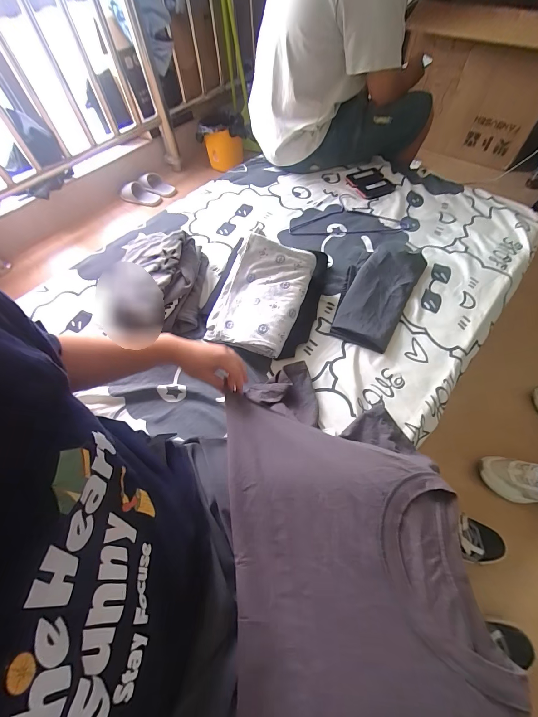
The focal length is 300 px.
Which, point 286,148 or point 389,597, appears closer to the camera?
point 389,597

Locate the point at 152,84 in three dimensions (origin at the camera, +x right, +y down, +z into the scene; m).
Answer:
(-0.586, -1.380, 1.486)

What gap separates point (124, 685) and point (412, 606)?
289 millimetres

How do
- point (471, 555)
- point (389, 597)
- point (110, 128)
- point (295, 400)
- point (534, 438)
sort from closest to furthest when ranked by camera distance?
point (389, 597)
point (295, 400)
point (471, 555)
point (534, 438)
point (110, 128)

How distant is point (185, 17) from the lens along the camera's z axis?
162.3 centimetres

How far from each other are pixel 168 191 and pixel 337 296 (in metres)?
1.51

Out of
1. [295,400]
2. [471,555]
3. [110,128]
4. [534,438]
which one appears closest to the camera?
[295,400]

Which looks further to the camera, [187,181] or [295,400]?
[187,181]

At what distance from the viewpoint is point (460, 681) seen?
0.962ft

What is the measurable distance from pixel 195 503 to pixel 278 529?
0.359 feet

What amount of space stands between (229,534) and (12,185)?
70.27 inches

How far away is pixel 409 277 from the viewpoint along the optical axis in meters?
0.78

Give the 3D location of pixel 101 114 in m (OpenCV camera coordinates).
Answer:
(-0.828, -1.206, 1.458)

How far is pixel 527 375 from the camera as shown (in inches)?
41.92

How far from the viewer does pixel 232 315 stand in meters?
0.71

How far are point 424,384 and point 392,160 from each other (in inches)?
36.53

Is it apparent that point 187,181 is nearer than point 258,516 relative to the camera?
No

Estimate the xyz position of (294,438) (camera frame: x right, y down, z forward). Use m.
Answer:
(0.039, 0.122, 0.449)

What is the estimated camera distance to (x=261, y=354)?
70.6 cm

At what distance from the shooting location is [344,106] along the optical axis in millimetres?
957

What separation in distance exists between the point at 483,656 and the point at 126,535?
384 millimetres

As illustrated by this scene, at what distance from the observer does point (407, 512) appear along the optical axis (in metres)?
0.38

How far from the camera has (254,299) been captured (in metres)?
0.70
